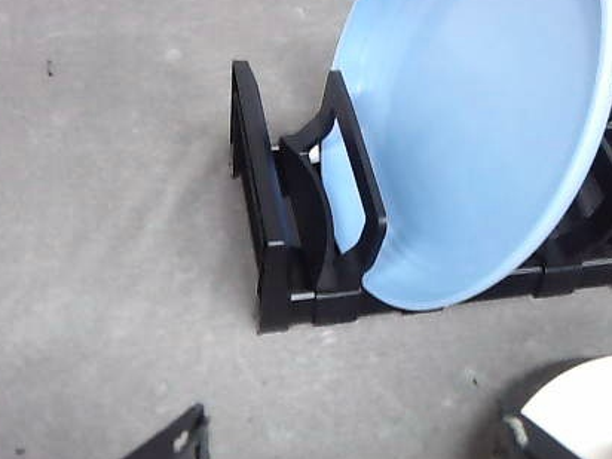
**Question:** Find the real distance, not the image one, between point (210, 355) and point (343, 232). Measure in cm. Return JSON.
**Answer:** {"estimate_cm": 9.8}

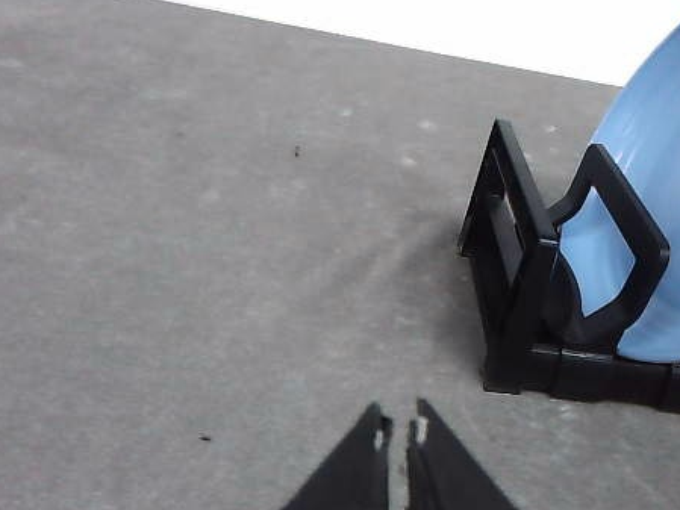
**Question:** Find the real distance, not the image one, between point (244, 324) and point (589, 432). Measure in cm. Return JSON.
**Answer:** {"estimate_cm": 15.8}

